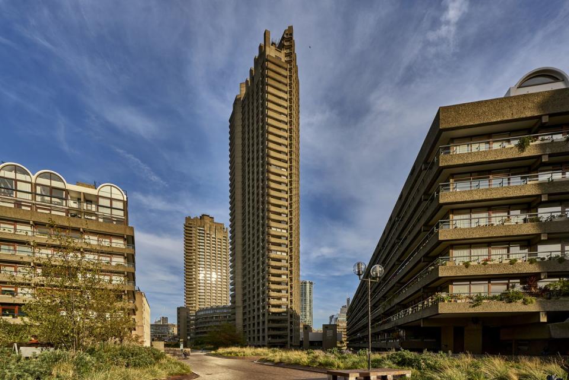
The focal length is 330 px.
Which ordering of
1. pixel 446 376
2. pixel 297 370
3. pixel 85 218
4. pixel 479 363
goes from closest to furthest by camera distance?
pixel 446 376 < pixel 479 363 < pixel 297 370 < pixel 85 218

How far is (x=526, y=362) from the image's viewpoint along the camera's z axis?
1338 cm

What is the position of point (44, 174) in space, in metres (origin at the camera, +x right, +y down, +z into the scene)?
(-31.10, -2.04, 42.34)

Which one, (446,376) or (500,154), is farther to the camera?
(500,154)

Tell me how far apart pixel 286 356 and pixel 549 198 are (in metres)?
22.0

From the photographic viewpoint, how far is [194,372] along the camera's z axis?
20.0m

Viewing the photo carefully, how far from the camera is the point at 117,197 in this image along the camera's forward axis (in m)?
46.7

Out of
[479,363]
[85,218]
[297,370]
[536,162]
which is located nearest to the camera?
[479,363]

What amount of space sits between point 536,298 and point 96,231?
148 feet

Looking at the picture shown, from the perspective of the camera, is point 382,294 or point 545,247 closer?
point 545,247

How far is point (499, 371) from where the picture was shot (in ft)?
35.8

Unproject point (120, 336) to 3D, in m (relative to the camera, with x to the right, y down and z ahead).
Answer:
(-13.16, 11.78, 26.20)

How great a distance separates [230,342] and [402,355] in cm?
6949

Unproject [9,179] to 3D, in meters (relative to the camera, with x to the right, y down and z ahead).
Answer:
(-33.72, -1.35, 40.06)

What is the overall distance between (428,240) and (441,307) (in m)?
6.36

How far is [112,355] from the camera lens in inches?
664

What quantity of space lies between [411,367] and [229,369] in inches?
484

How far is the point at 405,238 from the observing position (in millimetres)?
38000

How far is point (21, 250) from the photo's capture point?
122 ft

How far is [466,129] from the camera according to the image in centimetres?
2534

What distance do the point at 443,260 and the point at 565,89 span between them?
14.7m

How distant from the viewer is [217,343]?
7806cm

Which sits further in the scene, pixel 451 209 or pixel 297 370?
pixel 451 209
